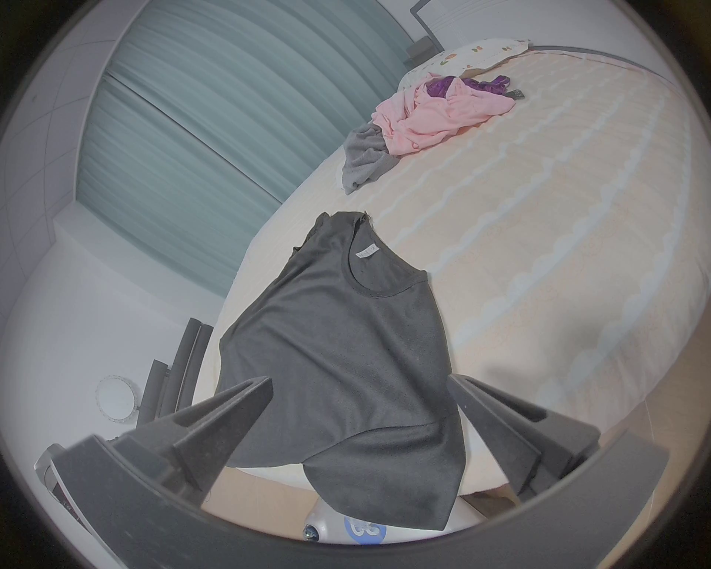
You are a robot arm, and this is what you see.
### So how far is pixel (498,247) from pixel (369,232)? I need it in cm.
Roughly 18.5 cm.

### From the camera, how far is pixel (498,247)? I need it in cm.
It's 15.3 cm away.

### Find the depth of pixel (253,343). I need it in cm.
Its depth is about 40.4 cm.

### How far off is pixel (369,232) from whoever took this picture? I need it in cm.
Close to 29.3 cm.

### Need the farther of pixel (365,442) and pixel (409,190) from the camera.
The more distant is pixel (409,190).

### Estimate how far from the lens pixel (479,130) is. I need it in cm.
Somewhere near 24.5 cm.

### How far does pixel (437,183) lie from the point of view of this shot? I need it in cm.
The depth is 25.4 cm.

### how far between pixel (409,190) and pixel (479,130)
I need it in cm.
Close to 18.0 cm.

